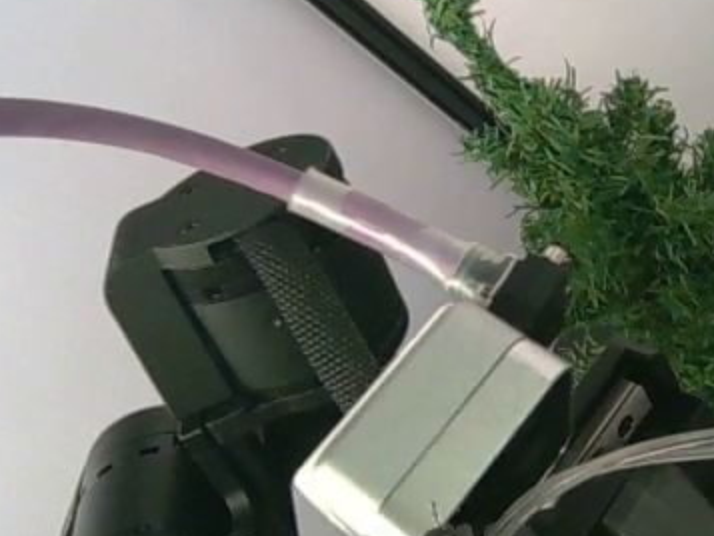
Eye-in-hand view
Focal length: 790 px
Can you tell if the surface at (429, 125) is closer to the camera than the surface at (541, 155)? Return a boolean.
false
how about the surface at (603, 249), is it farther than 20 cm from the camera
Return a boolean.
true
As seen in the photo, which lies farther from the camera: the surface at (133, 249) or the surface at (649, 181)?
The farther one is the surface at (649, 181).
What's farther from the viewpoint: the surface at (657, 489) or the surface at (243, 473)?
The surface at (243, 473) is more distant.
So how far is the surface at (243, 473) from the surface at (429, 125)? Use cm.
About 72.1 cm, straight-line.
